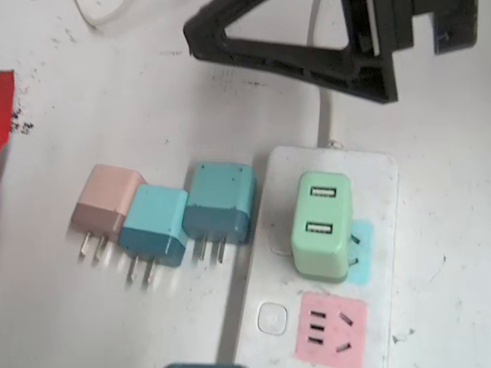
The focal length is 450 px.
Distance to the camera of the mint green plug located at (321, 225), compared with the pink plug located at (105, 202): closer.
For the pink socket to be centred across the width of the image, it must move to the left.
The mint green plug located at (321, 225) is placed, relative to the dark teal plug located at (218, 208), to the right in this shot.
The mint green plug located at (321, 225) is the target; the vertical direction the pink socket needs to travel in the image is up.
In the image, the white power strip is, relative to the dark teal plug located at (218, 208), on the right.
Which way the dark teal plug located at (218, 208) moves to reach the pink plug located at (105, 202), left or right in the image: left.
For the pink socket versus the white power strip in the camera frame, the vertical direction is down.
